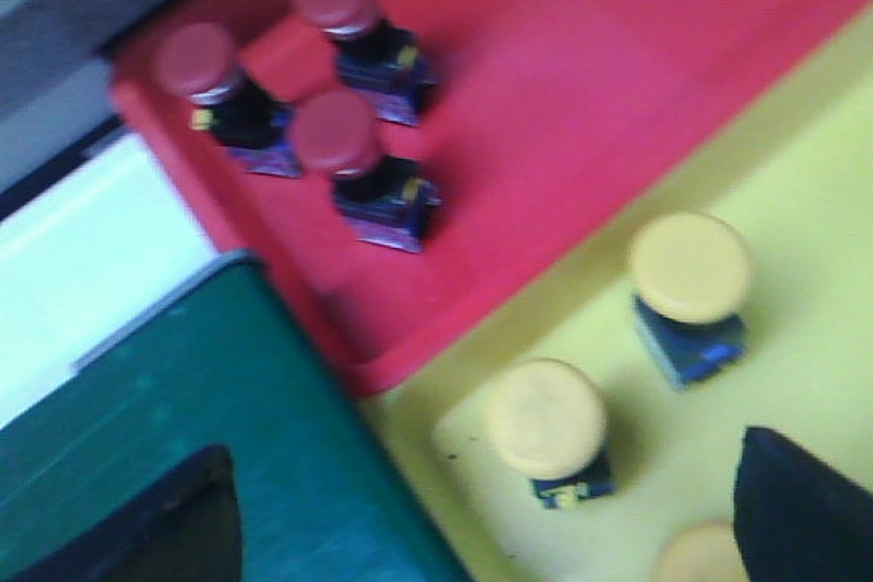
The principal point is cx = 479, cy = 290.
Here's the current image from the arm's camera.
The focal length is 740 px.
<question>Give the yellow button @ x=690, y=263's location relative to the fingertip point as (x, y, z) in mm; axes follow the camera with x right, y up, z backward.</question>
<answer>(65, 41, -124)</answer>
